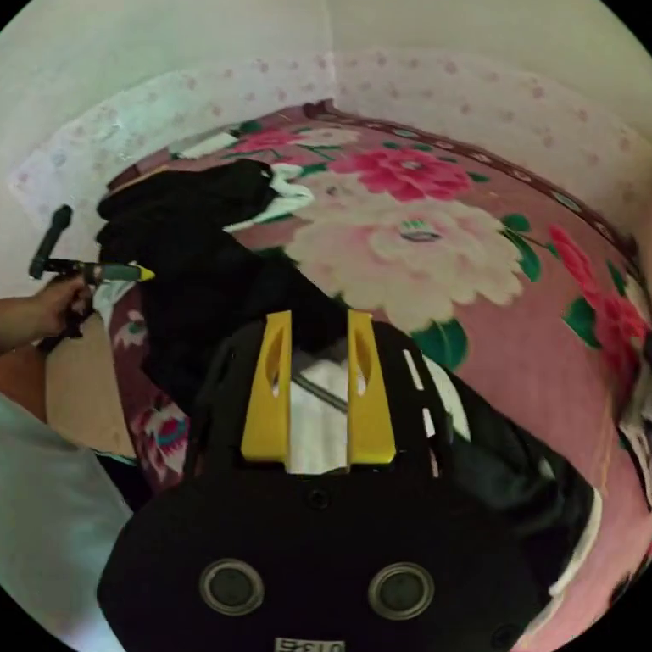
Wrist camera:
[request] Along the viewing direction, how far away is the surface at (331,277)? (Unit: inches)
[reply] 18.7 inches
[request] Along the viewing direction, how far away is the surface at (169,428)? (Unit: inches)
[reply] 12.7 inches
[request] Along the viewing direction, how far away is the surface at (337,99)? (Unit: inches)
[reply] 59.2 inches
